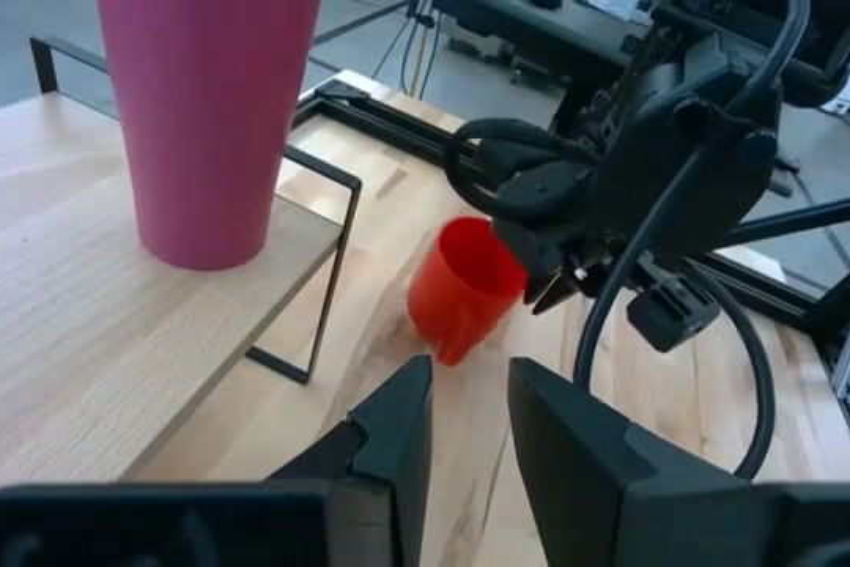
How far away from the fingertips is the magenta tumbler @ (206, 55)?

My estimate: 13.7cm.

